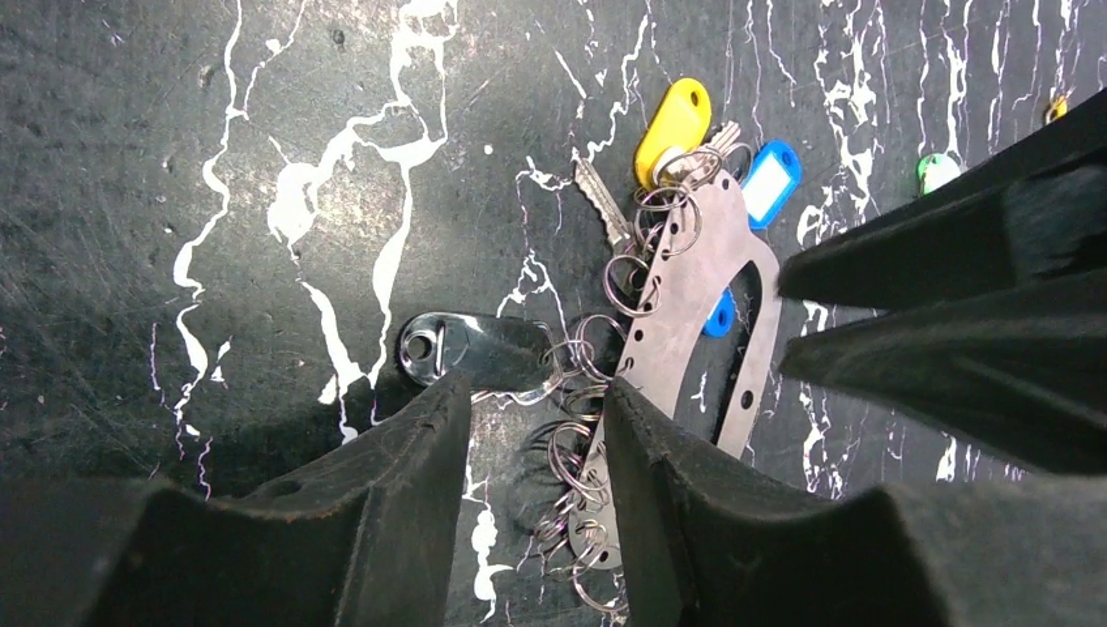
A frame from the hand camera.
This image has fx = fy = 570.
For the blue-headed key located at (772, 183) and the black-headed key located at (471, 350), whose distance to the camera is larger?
the blue-headed key
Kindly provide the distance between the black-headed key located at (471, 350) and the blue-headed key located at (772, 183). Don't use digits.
fifteen centimetres
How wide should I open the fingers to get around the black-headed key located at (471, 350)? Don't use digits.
two centimetres
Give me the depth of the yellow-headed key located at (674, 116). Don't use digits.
twenty-one centimetres
